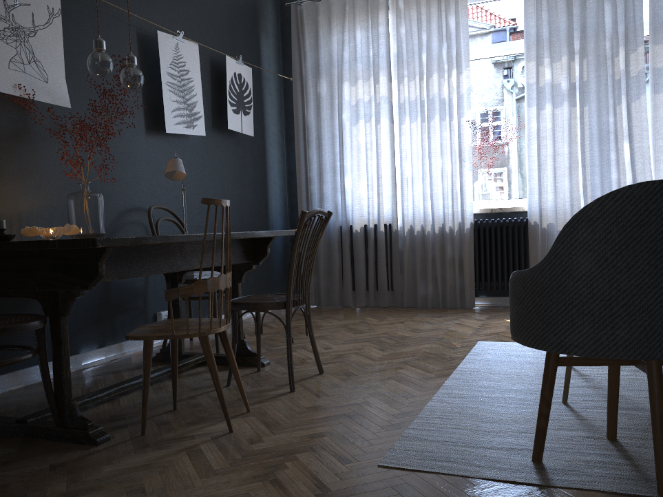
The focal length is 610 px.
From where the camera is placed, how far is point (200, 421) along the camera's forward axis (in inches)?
92.3

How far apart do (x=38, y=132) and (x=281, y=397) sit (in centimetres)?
191

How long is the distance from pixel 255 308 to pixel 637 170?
328 cm

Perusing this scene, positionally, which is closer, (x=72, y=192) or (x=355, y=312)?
(x=72, y=192)

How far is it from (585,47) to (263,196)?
2.87m

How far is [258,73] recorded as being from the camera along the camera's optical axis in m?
5.45

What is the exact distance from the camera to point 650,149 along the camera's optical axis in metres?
4.59

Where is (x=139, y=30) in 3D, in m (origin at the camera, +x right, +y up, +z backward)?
(-1.24, 1.41, -3.98)

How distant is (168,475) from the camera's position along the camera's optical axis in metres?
1.83

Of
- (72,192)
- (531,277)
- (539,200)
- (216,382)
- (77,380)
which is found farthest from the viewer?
(539,200)

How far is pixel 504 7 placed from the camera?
529 centimetres

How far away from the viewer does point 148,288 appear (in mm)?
3988

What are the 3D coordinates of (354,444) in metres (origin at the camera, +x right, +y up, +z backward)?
(0.08, -0.65, -2.03)

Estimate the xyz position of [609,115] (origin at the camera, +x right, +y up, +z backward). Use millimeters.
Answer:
(2114, 1012, -4650)

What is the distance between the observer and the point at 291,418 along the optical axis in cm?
234

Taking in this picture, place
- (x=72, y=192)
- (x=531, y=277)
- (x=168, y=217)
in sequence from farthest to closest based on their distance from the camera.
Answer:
1. (x=168, y=217)
2. (x=72, y=192)
3. (x=531, y=277)

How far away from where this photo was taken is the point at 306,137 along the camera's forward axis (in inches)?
222

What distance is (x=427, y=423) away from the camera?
7.21 feet

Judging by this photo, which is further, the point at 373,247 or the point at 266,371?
the point at 373,247

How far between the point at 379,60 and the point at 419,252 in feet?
5.64

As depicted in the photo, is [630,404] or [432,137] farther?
[432,137]

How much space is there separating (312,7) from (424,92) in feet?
4.36

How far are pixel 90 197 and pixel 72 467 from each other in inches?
61.7
